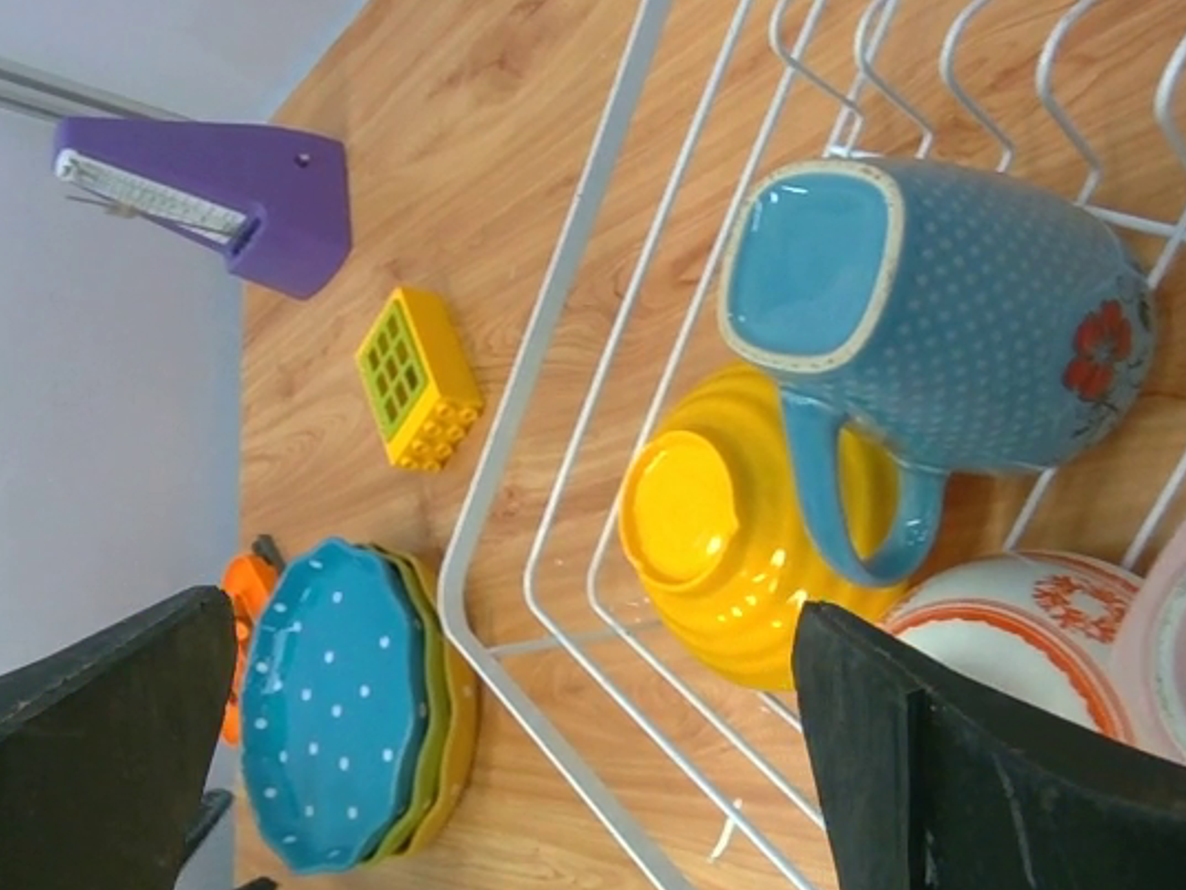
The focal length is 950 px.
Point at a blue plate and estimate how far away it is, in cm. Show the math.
Pixel: (332, 703)
Edges: (328, 542), (340, 868)
Size in pixels = √((340 - 328)² + (868 - 542)²) = 326 px
Physical size ≈ 19.4 cm
Depth = focal length · physical size / size in pixels = 950 · 19.4 / 326 = 56.5 cm
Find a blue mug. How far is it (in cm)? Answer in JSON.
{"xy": [937, 310], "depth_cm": 21.1}
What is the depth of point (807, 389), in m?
0.23
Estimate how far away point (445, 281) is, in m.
0.61
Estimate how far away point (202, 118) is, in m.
0.91
